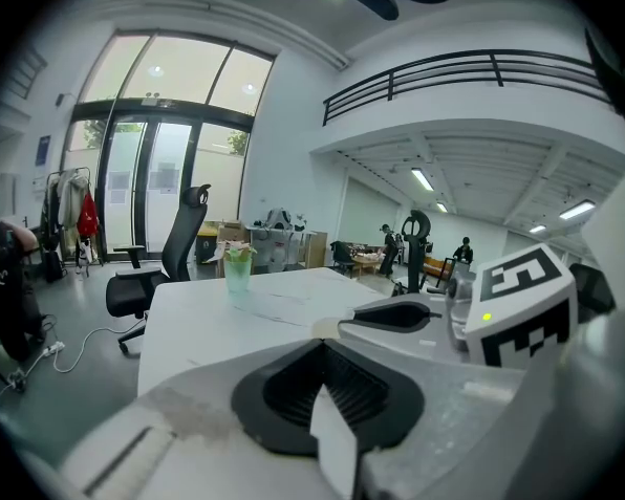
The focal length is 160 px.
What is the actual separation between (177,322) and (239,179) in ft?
9.383

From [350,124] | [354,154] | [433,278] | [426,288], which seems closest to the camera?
[426,288]

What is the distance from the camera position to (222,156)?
2.288 m

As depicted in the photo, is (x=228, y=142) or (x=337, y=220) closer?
(x=228, y=142)

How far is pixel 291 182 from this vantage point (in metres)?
2.738

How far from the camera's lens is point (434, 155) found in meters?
2.046

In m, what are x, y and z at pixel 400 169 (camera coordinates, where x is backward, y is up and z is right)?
(-2.958, 1.766, 1.872)

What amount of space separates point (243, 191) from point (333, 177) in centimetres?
185.0

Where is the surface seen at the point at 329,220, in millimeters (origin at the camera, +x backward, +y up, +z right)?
(-3442, 650, 380)

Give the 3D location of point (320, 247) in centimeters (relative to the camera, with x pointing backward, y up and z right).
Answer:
(-338.5, 4.5, 16.9)

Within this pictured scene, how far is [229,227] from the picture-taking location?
2202 millimetres

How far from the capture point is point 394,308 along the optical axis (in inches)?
5.94

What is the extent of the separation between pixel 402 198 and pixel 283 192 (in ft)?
13.080

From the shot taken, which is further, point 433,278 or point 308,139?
point 433,278

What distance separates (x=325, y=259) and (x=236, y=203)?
2.179 metres

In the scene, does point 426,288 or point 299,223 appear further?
point 299,223

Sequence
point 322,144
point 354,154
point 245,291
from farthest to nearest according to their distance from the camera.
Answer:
point 354,154, point 322,144, point 245,291

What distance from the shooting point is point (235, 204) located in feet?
8.605

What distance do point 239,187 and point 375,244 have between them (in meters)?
3.958

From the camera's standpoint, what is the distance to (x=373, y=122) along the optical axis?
66.36 inches

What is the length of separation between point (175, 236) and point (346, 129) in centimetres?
254.6

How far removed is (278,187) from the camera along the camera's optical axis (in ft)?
8.672

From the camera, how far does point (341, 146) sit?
2356mm
